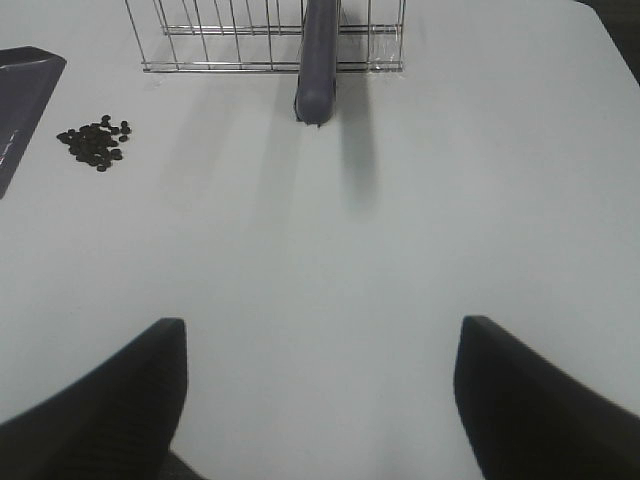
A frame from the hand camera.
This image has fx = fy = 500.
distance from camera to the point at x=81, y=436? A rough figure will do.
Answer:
69 mm.
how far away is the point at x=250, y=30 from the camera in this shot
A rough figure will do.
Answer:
628 mm.
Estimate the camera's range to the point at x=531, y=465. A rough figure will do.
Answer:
86 mm.
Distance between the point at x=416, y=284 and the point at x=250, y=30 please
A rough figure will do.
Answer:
407 mm.
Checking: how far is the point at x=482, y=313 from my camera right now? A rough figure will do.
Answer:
375 mm.
